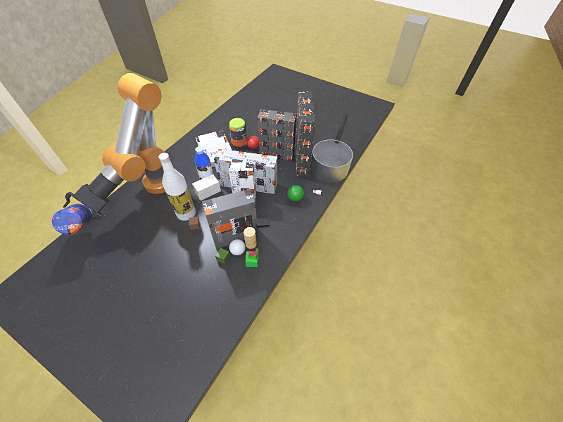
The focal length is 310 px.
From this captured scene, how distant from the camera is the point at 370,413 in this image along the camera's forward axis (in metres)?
1.473

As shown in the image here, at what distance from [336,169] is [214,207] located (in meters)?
0.546

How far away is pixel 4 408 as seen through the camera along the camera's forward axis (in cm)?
146.5

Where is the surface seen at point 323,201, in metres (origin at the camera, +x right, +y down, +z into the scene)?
(0.171, -0.039, 1.255)

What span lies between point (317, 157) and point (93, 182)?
88.9 centimetres

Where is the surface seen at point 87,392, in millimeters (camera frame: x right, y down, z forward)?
(-532, 497, 842)

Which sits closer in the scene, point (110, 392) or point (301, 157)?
point (110, 392)

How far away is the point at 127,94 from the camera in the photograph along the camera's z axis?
0.992 meters

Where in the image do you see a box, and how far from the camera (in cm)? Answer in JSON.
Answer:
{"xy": [276, 133], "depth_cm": 128.8}

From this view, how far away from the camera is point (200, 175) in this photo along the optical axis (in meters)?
1.267

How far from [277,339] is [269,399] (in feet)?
0.931

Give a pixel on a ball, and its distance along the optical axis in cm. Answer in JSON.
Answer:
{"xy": [295, 193], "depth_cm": 120.2}

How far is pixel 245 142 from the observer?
4.681ft

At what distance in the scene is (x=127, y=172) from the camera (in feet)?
3.360

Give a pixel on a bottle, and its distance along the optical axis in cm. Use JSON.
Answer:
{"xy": [203, 163], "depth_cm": 120.8}

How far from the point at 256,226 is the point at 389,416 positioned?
1170 mm

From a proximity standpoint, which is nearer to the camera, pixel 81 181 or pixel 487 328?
pixel 487 328

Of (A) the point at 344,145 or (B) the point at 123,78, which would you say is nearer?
(B) the point at 123,78

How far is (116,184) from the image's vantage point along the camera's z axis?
1050 mm

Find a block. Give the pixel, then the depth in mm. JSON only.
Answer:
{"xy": [222, 256], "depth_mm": 1059}

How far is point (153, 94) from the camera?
1.009 m
